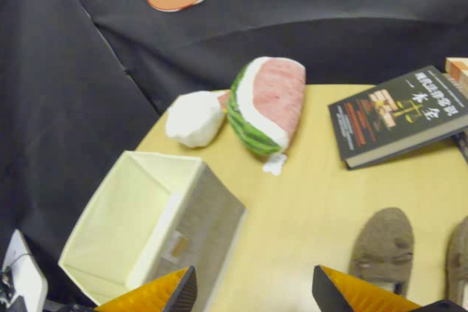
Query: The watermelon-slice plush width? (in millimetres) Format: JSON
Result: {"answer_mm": 148}
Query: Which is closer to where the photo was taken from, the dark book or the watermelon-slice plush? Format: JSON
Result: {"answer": "dark book"}
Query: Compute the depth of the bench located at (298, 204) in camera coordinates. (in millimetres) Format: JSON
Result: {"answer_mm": 404}
